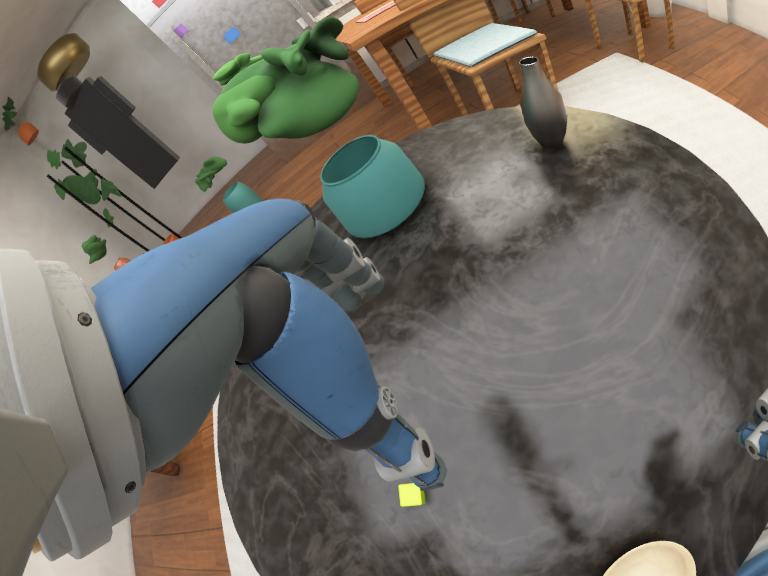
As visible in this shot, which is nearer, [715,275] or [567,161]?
[715,275]

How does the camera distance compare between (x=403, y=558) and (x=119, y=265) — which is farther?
(x=119, y=265)

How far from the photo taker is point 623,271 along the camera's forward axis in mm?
469

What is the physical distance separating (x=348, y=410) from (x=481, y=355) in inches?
18.16

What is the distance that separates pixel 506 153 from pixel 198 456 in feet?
6.823

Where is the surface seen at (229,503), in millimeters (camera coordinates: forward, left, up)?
(657, 403, -562)

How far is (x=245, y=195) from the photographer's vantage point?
242.7 cm

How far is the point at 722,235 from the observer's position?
36.8 cm

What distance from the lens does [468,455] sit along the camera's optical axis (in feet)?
1.544

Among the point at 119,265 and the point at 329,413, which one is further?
the point at 119,265

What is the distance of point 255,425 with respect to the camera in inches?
29.31

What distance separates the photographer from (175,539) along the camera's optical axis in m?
1.290

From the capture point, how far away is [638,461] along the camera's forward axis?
0.323 metres

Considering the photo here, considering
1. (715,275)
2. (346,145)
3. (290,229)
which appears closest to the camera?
(290,229)

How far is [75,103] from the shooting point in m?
1.603

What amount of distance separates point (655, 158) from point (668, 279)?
0.315 metres

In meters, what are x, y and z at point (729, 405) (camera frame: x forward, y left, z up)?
(0.267, -0.516, -0.176)

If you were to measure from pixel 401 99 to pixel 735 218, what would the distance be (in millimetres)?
1581

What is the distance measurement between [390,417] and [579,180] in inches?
27.16

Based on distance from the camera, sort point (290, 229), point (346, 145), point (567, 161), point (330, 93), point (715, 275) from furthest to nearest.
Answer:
1. point (346, 145)
2. point (567, 161)
3. point (330, 93)
4. point (715, 275)
5. point (290, 229)

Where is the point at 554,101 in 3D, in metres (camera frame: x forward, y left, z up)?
(0.565, -0.371, 0.406)

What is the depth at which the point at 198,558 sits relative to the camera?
1.146 metres

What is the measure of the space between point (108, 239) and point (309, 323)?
4426 mm
